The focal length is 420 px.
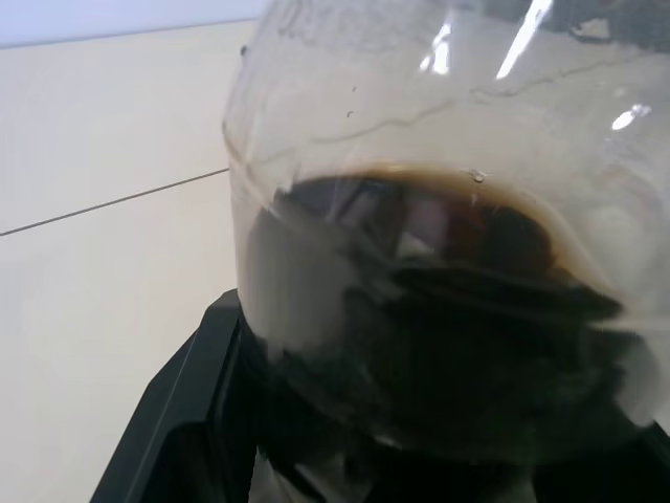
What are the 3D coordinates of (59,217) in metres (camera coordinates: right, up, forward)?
(-0.134, 0.017, 0.199)

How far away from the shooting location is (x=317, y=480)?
2.73 inches

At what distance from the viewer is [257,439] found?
7.4 centimetres

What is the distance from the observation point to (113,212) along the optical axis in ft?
0.66

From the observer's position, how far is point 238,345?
70mm

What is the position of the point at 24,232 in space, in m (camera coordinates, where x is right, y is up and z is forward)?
(-0.145, 0.010, 0.190)

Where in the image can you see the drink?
(460, 346)

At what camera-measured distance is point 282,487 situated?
0.07 meters

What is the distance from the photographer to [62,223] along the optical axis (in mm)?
195

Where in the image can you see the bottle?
(441,189)

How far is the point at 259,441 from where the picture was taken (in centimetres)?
7.4

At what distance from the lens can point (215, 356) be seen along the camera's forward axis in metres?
0.07
